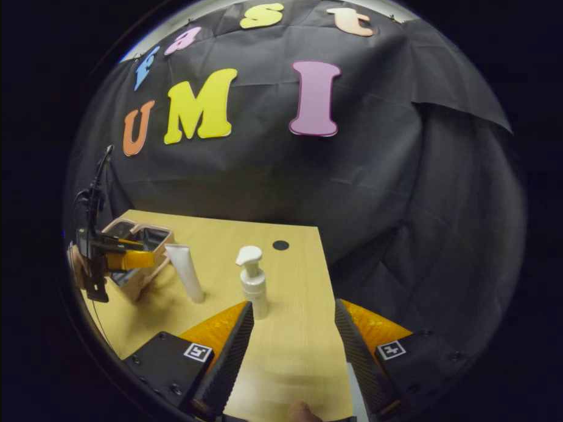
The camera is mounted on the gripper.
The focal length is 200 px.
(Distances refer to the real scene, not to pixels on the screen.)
Now find how far point <219, 210> is from point <279, 370>. -> Approx. 69.8 centimeters.
I'm wondering how far point <283, 236> is from point <430, 188>. -> Approx. 61.3 centimeters.
What distance is point <362, 272> from the camera at? -> Approx. 93.5 centimeters.
What's the as-the-crow-flies distance from point <170, 145> to point <362, 272>? -> Approx. 113.6 centimeters.
Tell me the distance from the viewpoint to point <430, 188>. -> Approx. 61.6 centimeters.
Tell me the distance from the viewpoint to point <219, 210>. -> Approx. 81.3 centimeters.
